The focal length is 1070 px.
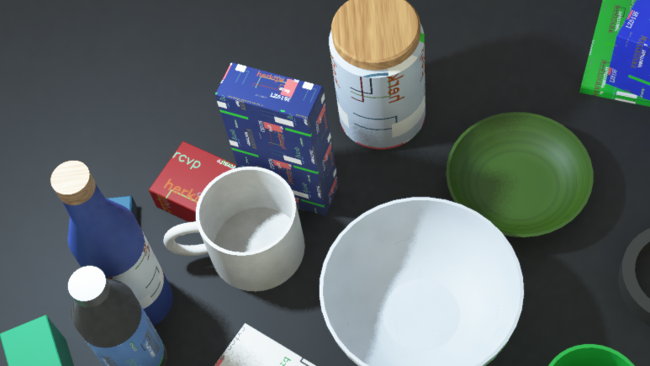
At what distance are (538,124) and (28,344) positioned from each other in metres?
0.52

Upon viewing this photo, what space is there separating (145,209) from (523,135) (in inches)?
15.08

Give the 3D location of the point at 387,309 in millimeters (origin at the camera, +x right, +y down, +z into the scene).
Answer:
(57, 116, 984)

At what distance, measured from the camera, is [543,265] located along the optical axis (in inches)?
39.22

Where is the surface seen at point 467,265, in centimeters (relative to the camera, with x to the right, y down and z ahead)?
(13.2, 7.6, 98.5)

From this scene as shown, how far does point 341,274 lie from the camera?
3.186 ft

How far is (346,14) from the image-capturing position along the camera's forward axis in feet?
3.21

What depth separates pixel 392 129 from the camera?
1039mm

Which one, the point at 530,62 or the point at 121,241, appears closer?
the point at 121,241

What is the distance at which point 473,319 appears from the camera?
3.177ft

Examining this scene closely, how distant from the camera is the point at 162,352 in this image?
966 millimetres

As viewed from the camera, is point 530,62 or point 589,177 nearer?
point 589,177

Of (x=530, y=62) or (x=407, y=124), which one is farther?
(x=530, y=62)

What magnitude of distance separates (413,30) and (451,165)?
145mm

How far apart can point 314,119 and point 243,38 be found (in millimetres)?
279

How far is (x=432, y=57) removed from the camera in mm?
1128

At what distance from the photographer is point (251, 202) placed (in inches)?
40.98
